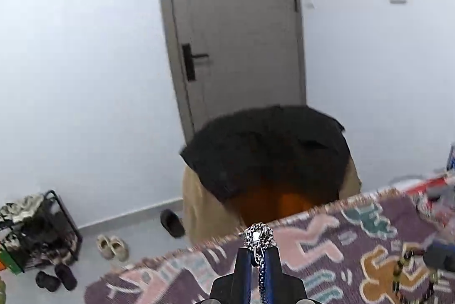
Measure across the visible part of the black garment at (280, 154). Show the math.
Actual size: about 49.8 cm
Endpoints: (180, 154), (349, 154)
Size in the image = 349 - 180 = 169 px
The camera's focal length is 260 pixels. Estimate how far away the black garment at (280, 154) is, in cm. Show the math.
Distance from the camera = focal length * actual size / size in the image = 260 * 49.8 / 169 = 76.6 cm
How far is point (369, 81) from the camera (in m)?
1.125
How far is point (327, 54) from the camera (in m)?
1.352
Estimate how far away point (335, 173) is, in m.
0.723
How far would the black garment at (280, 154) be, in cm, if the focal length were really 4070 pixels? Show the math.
Distance from the camera = focal length * actual size / size in the image = 4070 * 49.8 / 169 = 1199.3 cm
